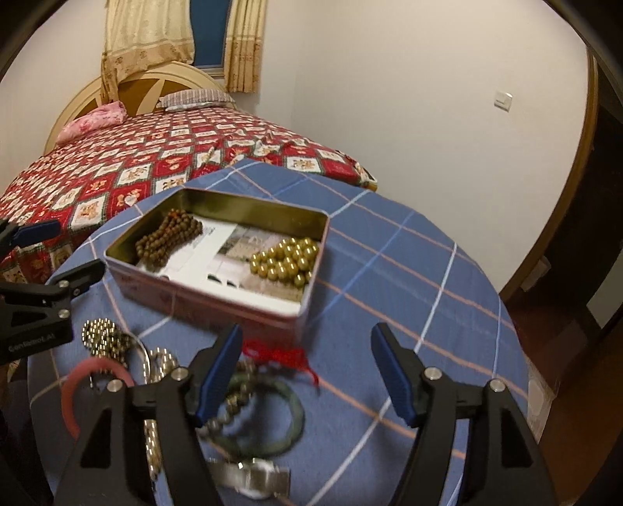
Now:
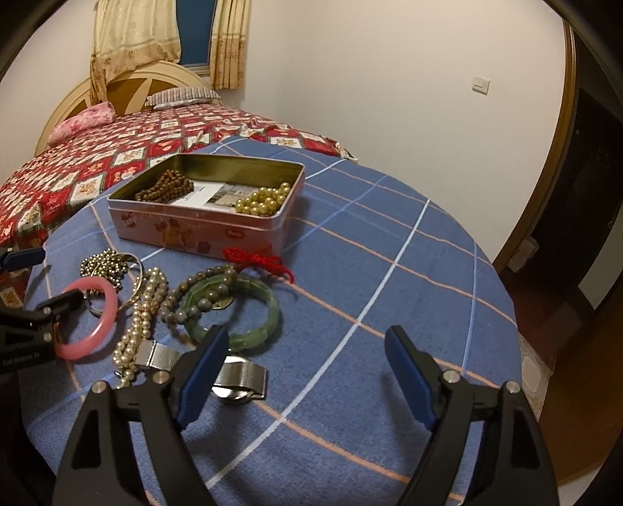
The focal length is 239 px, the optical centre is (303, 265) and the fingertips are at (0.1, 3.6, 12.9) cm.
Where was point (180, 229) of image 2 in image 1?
[188, 307]
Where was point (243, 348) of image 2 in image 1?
[266, 453]
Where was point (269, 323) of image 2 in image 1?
[292, 431]
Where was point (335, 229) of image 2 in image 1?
[359, 295]
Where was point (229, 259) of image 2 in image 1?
[246, 354]
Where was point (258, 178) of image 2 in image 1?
[275, 224]
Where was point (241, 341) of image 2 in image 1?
[265, 449]
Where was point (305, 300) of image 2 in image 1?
[328, 395]
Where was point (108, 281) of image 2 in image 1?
[111, 361]
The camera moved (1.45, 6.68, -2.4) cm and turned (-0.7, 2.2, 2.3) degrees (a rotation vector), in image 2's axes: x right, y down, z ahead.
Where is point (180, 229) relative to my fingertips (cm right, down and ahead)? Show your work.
In image 1: (188, 307)
Lens distortion: too large to triangulate
Estimated depth ≈ 19.3 cm
Right of the camera ≈ -11.1 cm
Down from the camera ≈ -3.2 cm
From the fingertips = (right, down, depth) - fingertips = (-11.1, -3.2, 19.3) - (0.1, 3.6, 12.9) = (-11.2, -6.8, 6.4) cm
Between the fingers? no
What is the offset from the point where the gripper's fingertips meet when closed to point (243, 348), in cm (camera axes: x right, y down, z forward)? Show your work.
In image 1: (266, 453)
Lens distortion: too large to triangulate
Estimated depth ≈ 14.0 cm
Right of the camera ≈ -3.8 cm
Down from the camera ≈ 5.2 cm
From the fingertips = (right, down, depth) - fingertips = (-3.8, 5.2, 14.0) - (0.1, 3.6, 12.9) = (-3.9, 1.6, 1.1) cm
Between the fingers? no
